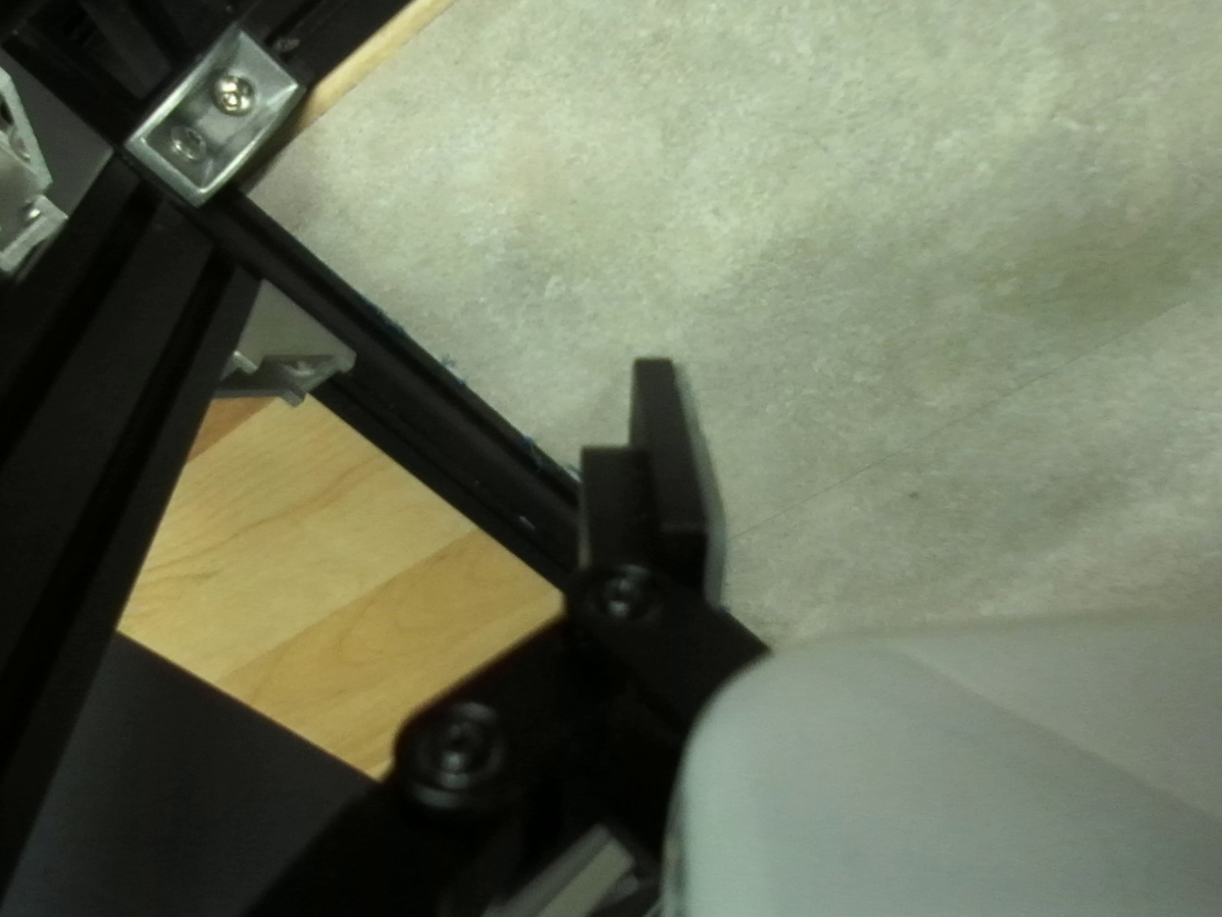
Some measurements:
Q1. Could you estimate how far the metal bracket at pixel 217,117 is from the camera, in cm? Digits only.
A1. 23.0

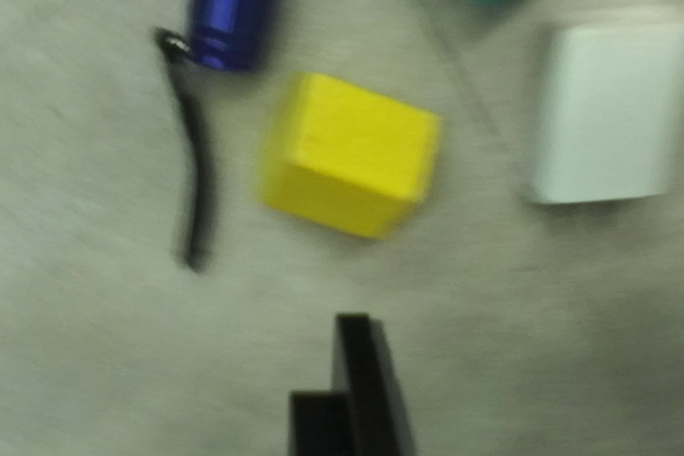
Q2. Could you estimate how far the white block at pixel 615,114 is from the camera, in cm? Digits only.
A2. 28.3

